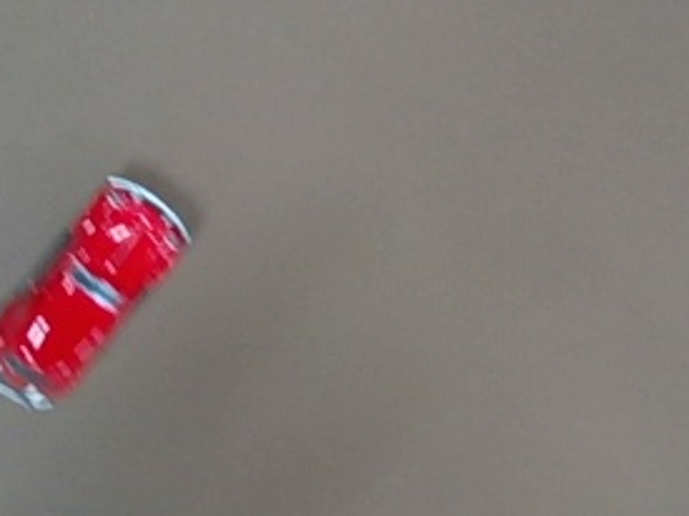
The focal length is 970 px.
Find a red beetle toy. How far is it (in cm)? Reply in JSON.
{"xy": [83, 296], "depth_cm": 42.3}
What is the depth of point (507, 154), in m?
0.464
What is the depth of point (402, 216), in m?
0.465
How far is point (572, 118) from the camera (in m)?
0.464
